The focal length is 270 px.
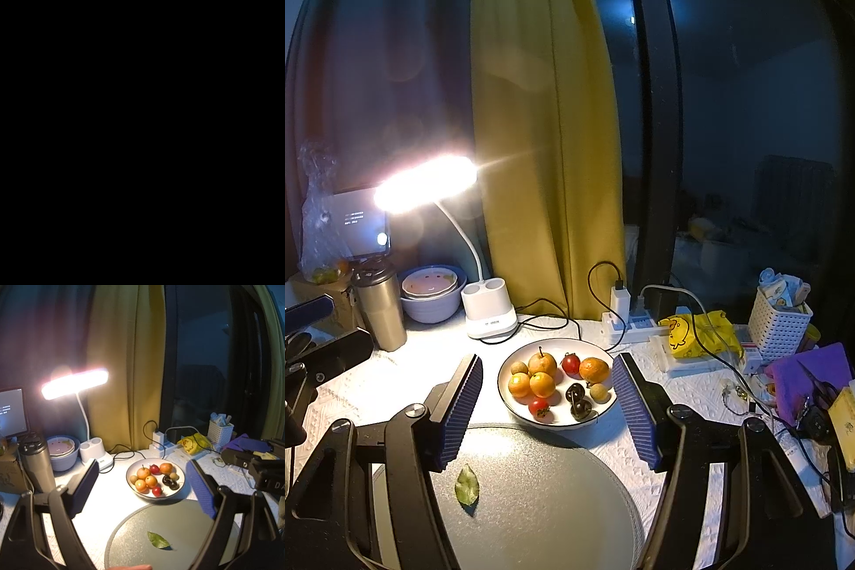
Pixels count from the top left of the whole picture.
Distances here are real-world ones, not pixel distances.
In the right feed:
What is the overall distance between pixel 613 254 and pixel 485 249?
258 mm

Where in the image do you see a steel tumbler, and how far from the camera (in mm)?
(380, 302), 366 mm

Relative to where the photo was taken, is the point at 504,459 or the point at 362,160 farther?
the point at 362,160

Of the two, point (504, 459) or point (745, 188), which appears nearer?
point (504, 459)

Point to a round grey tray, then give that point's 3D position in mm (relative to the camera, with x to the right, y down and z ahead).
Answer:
(551, 496), at (-15, 228, 227)

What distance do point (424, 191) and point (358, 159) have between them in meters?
0.34

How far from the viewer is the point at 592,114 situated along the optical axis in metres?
0.34

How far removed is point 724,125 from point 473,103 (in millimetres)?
462

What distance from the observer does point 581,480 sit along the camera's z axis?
0.25 meters

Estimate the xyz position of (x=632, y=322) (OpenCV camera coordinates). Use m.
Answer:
(0.116, 0.070, 0.487)

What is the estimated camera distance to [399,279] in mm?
496

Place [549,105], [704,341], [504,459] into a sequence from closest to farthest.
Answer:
[504,459] → [549,105] → [704,341]

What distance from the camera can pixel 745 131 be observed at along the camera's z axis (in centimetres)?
39.6

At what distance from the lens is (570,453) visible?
0.920 feet

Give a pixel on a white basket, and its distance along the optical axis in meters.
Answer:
(778, 322), 0.348 meters

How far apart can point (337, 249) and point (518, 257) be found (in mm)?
387

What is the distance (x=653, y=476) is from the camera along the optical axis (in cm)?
24.6

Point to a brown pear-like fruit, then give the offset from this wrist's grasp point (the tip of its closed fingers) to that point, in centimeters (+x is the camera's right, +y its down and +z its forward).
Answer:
[541, 362], offset (-3.0, 7.3, 24.5)

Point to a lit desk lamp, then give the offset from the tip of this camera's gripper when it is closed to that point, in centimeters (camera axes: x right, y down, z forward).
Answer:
(427, 180), offset (-17.1, -17.2, 16.5)

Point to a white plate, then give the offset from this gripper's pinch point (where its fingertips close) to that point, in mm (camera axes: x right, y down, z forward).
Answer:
[558,414], offset (-3, 134, 203)

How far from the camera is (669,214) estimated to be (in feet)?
1.58

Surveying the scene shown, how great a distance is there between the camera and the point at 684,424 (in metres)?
0.07

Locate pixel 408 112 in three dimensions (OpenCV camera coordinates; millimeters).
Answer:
(-316, -352, 390)
